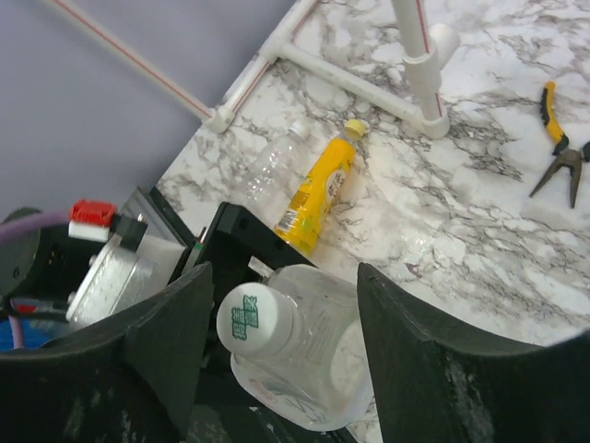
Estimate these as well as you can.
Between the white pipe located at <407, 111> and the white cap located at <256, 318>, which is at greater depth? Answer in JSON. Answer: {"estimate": "white pipe"}
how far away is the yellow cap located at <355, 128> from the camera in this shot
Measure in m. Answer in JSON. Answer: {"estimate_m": 0.538}
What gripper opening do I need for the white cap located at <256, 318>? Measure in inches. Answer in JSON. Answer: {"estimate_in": 1.2}
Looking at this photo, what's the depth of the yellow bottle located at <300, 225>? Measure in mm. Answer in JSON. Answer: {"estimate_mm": 486}
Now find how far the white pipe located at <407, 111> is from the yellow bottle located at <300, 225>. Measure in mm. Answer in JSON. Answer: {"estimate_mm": 223}
